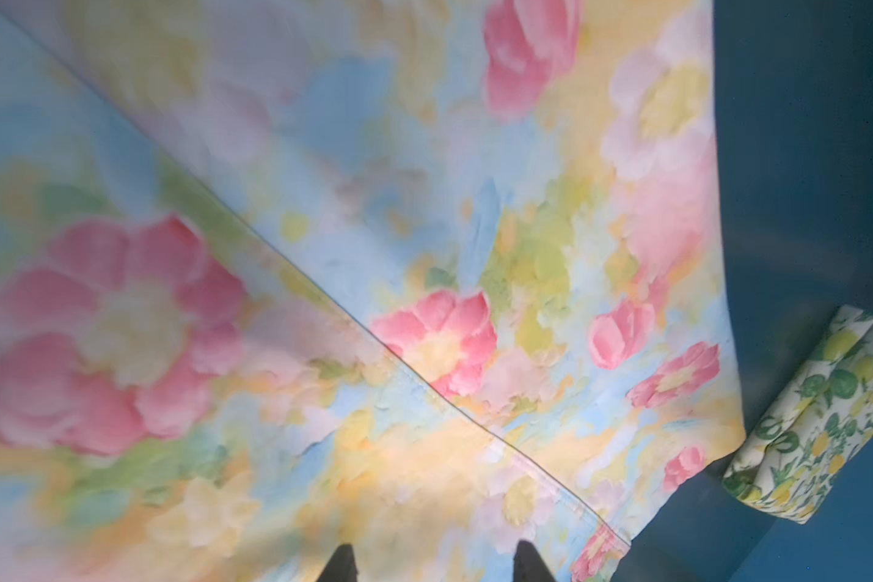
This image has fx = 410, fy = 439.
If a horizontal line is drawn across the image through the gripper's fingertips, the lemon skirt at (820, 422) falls above it.
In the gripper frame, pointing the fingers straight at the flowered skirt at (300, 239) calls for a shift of 3 centimeters left and 6 centimeters up.
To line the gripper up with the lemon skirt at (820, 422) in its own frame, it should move 31 centimeters right and 13 centimeters down.
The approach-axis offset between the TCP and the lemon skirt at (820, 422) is 19 centimeters.
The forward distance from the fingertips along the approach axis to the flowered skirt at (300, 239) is 4 centimeters.
